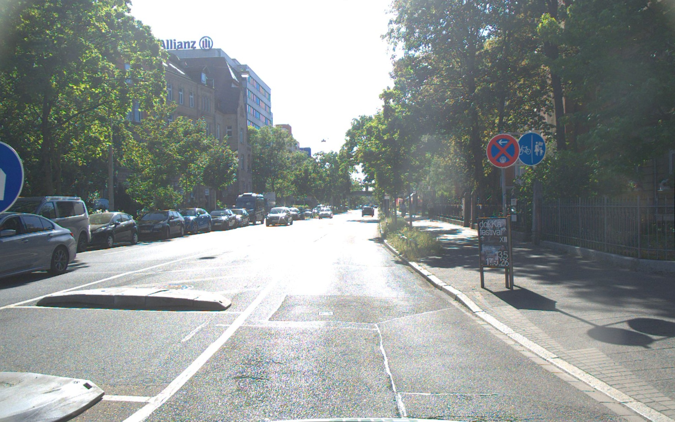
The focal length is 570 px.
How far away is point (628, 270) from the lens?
11.3 m

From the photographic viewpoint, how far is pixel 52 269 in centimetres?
1308

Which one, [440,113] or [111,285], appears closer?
[111,285]

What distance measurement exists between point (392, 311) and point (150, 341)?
11.7 ft

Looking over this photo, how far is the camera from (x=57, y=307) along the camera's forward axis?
339 inches

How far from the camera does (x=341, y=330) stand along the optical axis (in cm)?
726

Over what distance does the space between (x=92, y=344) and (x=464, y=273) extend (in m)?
8.21

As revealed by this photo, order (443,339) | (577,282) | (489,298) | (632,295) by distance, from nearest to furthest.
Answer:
(443,339)
(632,295)
(489,298)
(577,282)

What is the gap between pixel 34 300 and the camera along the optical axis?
8478 millimetres

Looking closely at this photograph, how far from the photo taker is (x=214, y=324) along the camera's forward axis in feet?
24.7

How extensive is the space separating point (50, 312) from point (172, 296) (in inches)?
67.3

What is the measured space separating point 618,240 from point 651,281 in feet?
8.80

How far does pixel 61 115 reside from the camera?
27.5 m

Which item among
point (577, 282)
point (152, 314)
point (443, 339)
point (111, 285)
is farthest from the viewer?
point (111, 285)

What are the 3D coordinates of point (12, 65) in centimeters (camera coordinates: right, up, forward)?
(-856, 351, 1469)

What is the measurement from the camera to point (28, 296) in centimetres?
957

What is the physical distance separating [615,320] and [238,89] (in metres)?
76.6

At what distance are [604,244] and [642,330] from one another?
7.83 m

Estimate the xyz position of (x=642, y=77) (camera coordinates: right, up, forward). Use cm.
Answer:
(713, 295, 1353)

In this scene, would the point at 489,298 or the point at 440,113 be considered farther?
the point at 440,113

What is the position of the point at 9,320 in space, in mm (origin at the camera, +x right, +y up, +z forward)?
(-4442, -1440, 7564)

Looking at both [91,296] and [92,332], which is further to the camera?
[91,296]

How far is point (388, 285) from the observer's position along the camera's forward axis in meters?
11.6
